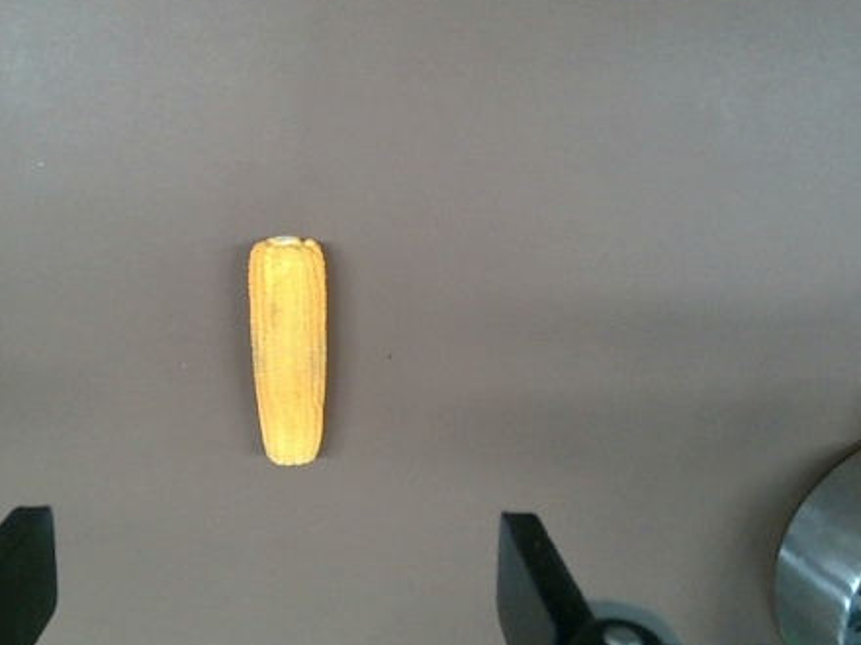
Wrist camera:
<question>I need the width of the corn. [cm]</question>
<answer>4.8 cm</answer>
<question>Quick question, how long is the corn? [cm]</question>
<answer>15.6 cm</answer>
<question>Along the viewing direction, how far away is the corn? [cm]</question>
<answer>48.8 cm</answer>
